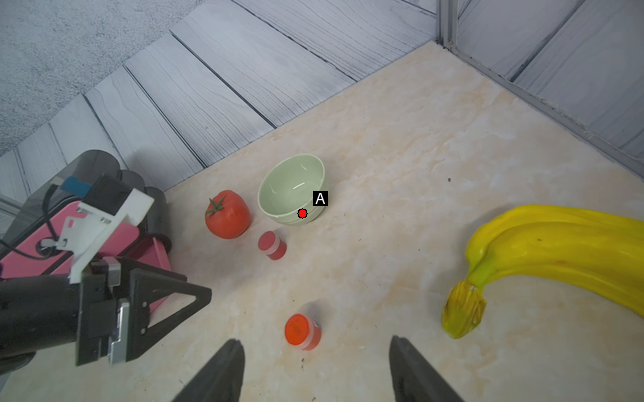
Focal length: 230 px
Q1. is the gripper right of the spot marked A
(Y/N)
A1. Y

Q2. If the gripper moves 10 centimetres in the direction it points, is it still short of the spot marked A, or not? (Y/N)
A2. Y

